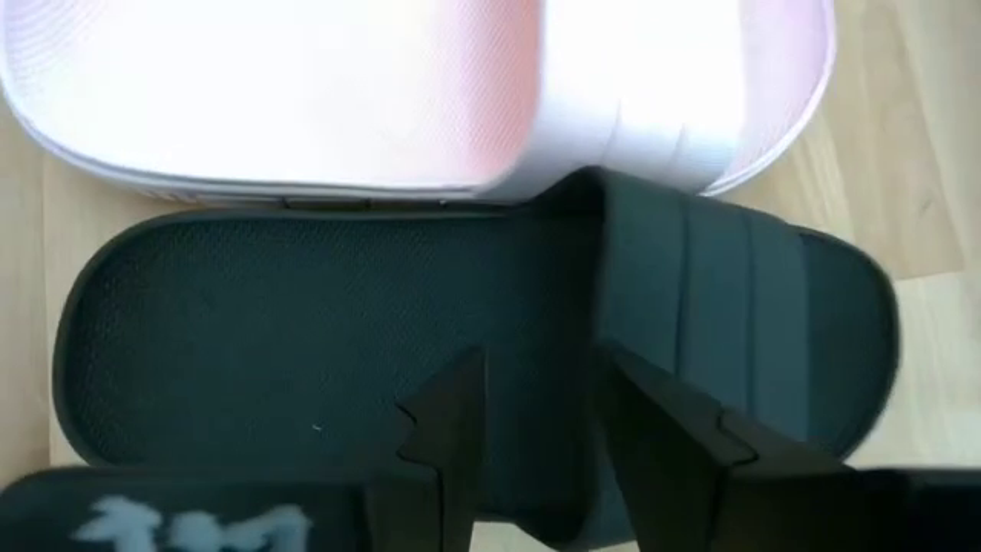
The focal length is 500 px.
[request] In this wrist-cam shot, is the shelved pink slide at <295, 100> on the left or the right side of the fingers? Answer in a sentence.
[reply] To grasp the shelved pink slide at <295, 100>, the jaws have to slide left.
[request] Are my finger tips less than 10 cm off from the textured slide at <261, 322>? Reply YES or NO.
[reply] YES
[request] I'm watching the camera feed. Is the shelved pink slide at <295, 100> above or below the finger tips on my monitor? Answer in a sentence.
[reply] The shelved pink slide at <295, 100> appears above the finger tips in the photo.
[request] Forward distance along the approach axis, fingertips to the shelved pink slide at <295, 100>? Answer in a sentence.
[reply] The fingertips would draw even with the shelved pink slide at <295, 100> after a forward move of 0.057 m.
